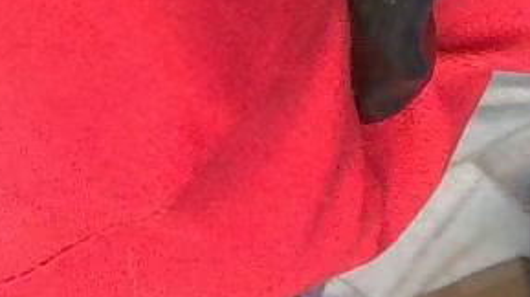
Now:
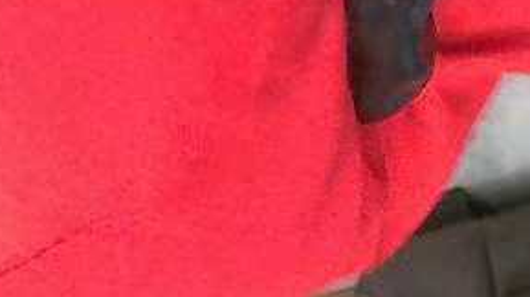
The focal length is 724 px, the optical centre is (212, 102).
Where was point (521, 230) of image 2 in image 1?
out of view
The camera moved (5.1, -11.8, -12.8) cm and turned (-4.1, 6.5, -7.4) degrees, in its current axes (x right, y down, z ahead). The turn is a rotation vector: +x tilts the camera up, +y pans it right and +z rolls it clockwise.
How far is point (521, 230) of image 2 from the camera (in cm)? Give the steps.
In image 1: out of view, so can't triangulate
Depth ≈ 90.7 cm
